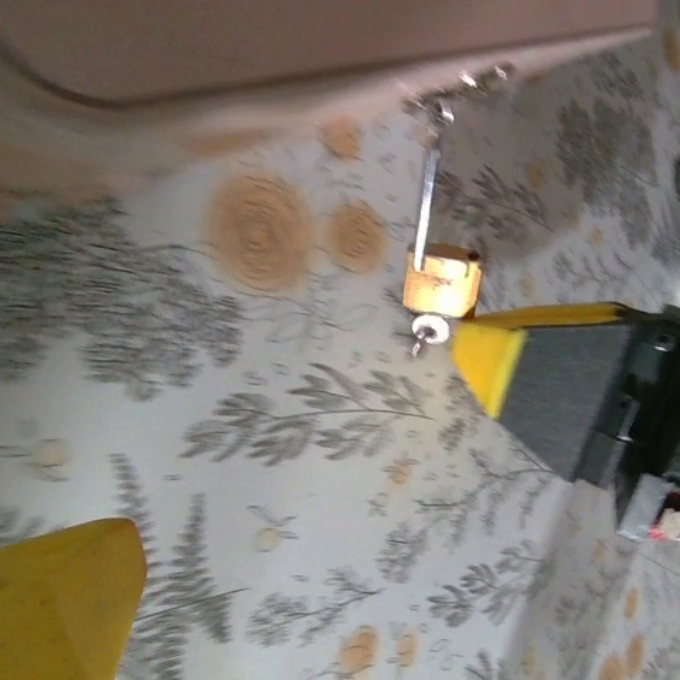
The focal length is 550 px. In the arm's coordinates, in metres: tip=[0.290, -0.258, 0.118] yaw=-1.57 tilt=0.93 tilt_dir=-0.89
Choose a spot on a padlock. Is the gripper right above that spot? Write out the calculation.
Padlock: at (442, 281)
Spot straight below the gripper: (171, 477)
Offset right in the picture ≈ 0.086 m
Offset up in the picture ≈ 0.065 m
Picture right, in the arm's axes = (cos(yaw), sin(yaw)) = (cos(-1.57), sin(-1.57)) = (0.001, -1.000)
Picture up, in the arm's axes = (-sin(yaw), cos(yaw)) = (1.000, 0.001)
Move = offset right × picture right + offset up × picture up = 0.086 × (0.001, -1.000) + 0.065 × (1.000, 0.001) = (0.065, -0.086) m
Goal = tip + move = (0.290, -0.258) + (0.065, -0.086) = (0.355, -0.344) m
Length of the move = √(0.065² + (-0.086)²) = 0.108 m
Lined up (within 0.02 m)? 0.108 ≥ 0.02, so no
